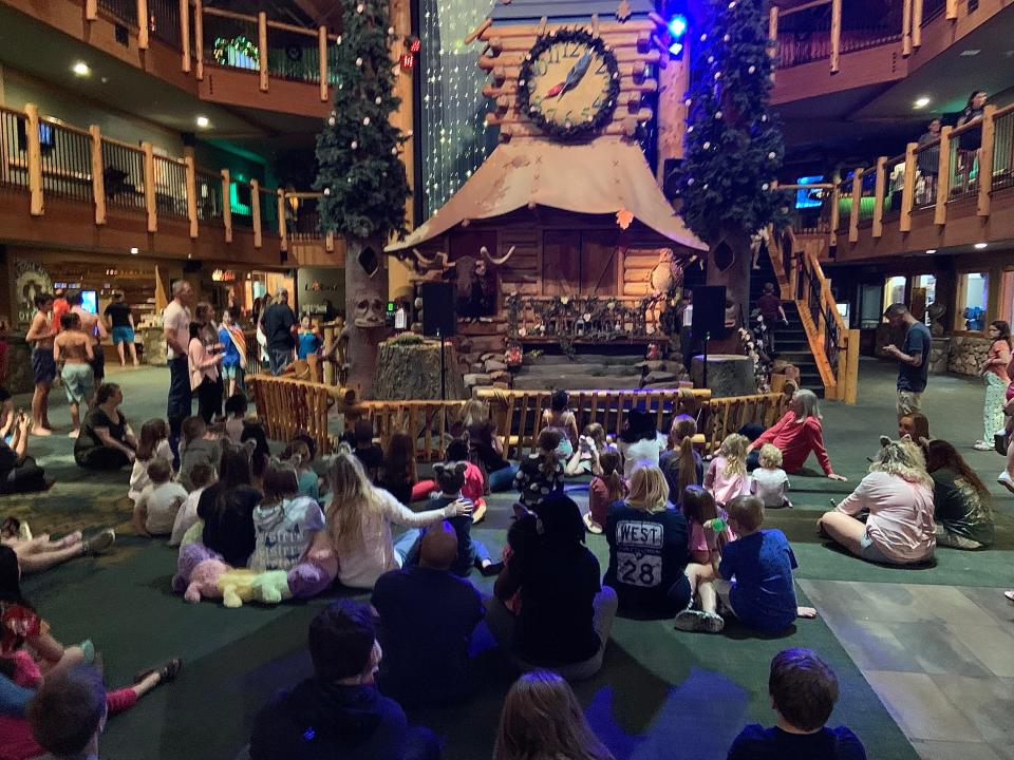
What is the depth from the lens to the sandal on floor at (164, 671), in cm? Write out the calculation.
Edge pixels: (134, 681), (182, 660)
Actual size across the view ≈ 27.4 cm
Apparent size = √((182 - 134)² + (681 - 660)²) = 52 px
Focal length ≈ 730 px
Distance = focal length × actual size / apparent size = 730 × 27.4 / 52 = 384.7 cm
